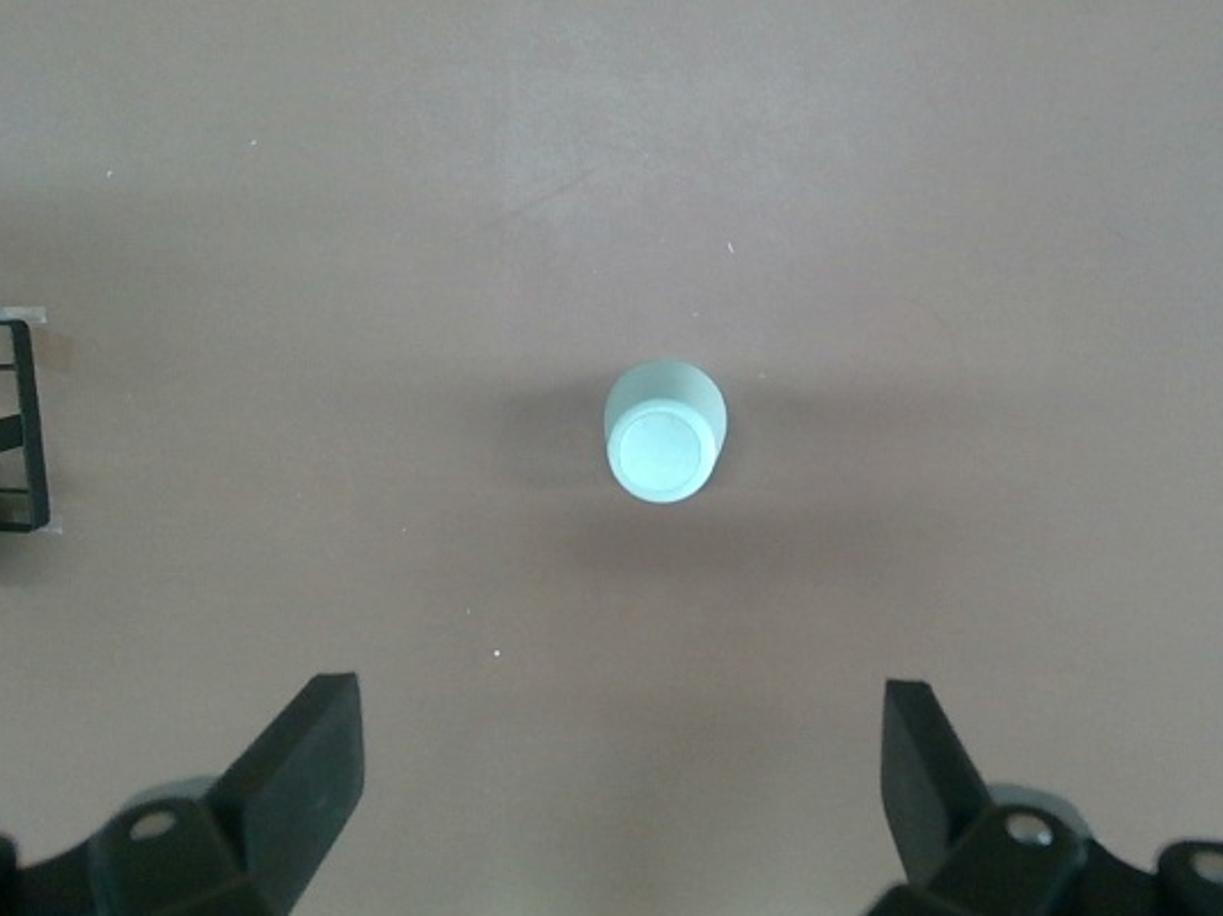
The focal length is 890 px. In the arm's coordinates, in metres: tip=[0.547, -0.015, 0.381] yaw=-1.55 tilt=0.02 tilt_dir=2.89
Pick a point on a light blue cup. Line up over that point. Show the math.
Light blue cup: pixel (667, 408)
Where the gripper would land: (666, 419)
Gap right in the picture: about 0.001 m
Gap up in the picture: about 0.005 m
Picture right, in the arm's axes = (cos(yaw), sin(yaw)) = (cos(-1.55), sin(-1.55)) = (0.021, -1.000)
Picture up, in the arm's axes = (-sin(yaw), cos(yaw)) = (1.000, 0.021)
Move = gap right * picture right + gap up * picture up = 0.001 * (0.021, -1.000) + 0.005 * (1.000, 0.021) = (0.005, -0.001) m
Goal = tip + move = (0.547, -0.015) + (0.005, -0.001) = (0.552, -0.016) m
Distance to move = sqrt(0.005^2 + (-0.001)^2) = 0.005 m
Lined up before moving (within 0.02 m)? 0.005 < 0.02, so yes
